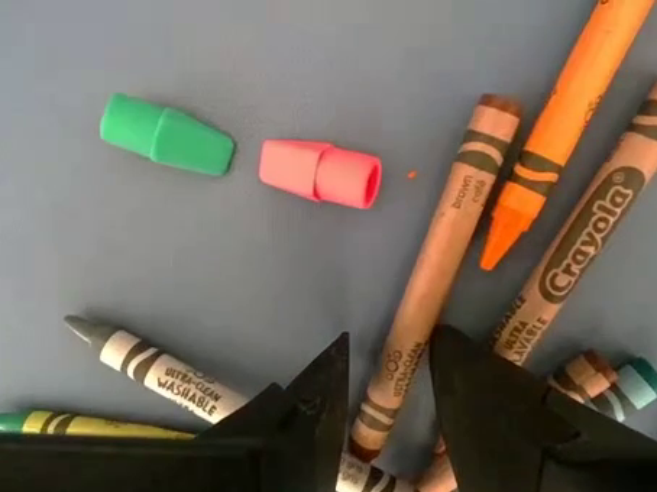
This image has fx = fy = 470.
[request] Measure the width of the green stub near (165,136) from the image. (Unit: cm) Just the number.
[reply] 1.1
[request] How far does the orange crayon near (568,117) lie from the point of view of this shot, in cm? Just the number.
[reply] 8.4
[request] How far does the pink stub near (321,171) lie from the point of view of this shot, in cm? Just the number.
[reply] 9.1
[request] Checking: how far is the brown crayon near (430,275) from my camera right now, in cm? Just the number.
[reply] 9.5
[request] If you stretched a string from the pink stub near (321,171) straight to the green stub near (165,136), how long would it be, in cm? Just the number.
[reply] 3.1
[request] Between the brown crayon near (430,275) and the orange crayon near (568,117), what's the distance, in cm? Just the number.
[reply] 3.8
